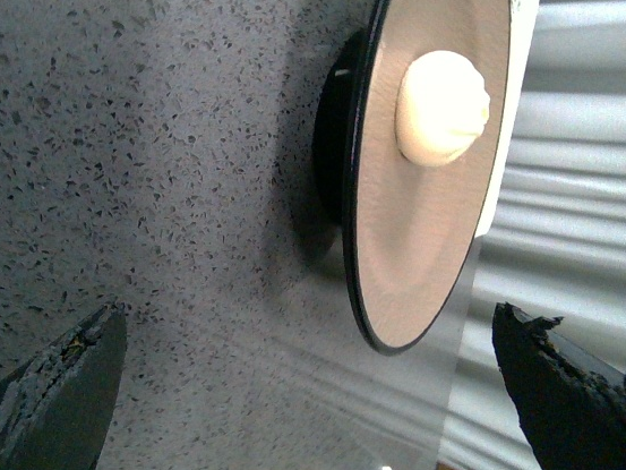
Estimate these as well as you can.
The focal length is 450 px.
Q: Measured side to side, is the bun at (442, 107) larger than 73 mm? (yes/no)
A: No.
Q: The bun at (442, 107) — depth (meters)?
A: Roughly 0.214 m.
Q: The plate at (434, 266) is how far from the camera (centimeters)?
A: Roughly 28.8 cm.
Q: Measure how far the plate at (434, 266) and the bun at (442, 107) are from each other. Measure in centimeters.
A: Roughly 11.4 cm.
